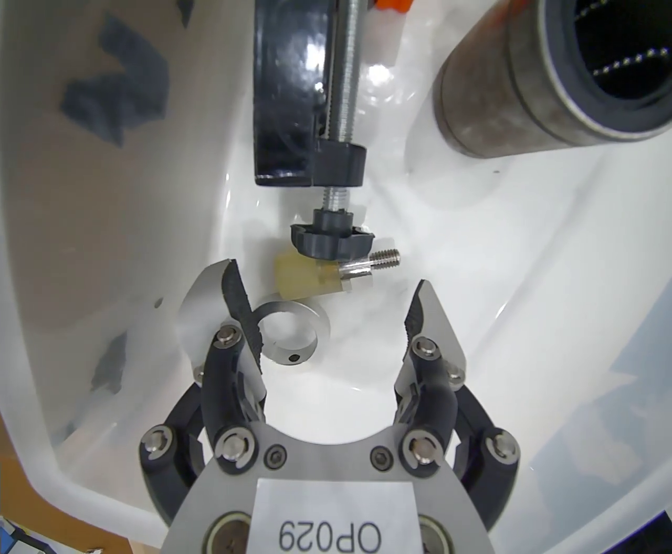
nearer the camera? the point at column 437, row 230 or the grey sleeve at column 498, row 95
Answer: The grey sleeve at column 498, row 95
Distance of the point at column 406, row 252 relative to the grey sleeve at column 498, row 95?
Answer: Roughly 0.079 meters
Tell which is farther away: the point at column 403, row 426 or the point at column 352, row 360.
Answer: The point at column 352, row 360
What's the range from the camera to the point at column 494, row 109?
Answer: Roughly 0.072 meters
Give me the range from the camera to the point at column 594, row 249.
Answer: Roughly 0.129 meters
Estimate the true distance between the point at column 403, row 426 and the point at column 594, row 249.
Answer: Roughly 0.154 meters
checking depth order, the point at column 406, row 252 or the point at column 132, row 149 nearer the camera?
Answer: The point at column 132, row 149
